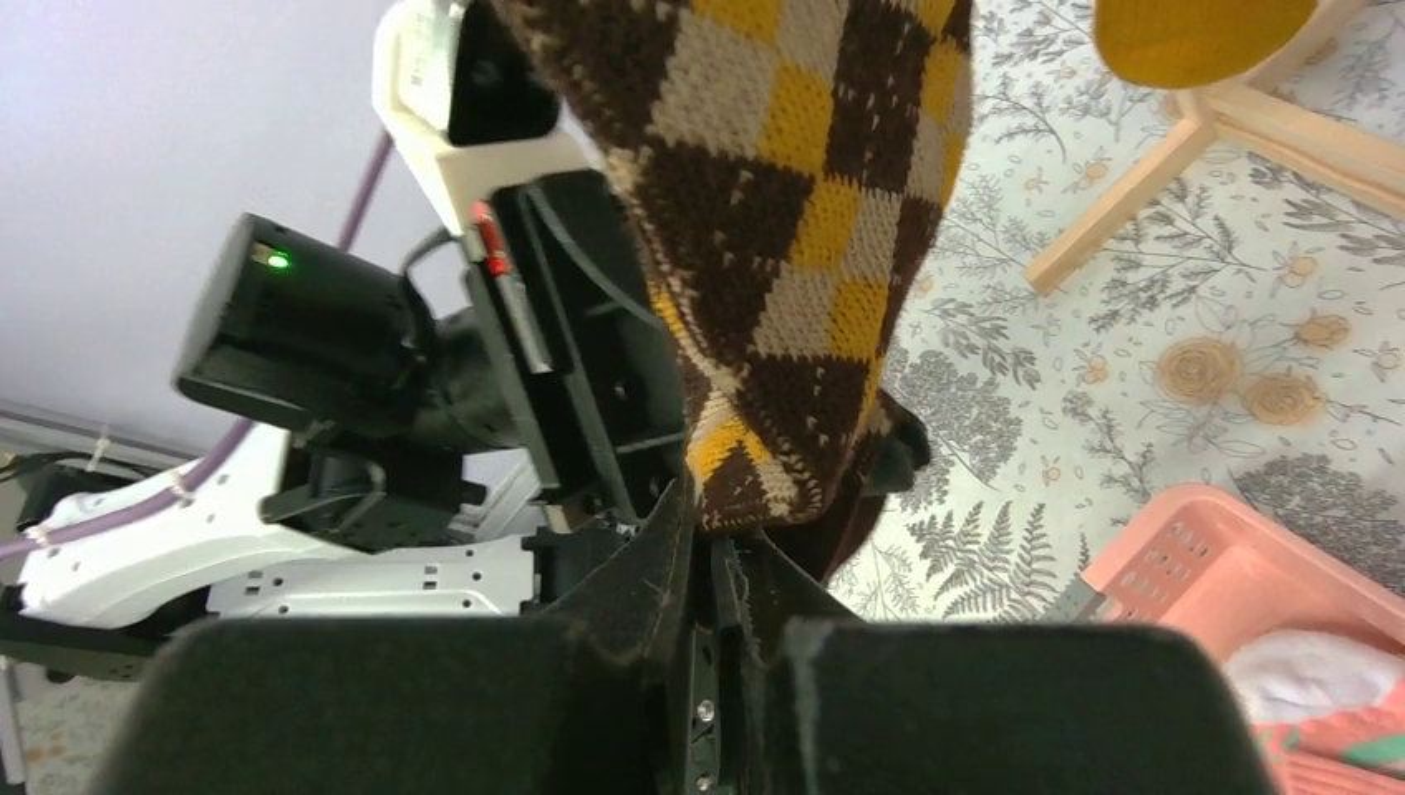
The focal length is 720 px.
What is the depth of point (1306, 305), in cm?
36.4
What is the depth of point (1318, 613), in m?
0.317
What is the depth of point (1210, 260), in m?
0.402
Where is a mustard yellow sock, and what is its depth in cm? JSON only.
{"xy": [1173, 42], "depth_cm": 29.4}
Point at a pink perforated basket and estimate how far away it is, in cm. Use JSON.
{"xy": [1207, 572], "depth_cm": 35.0}
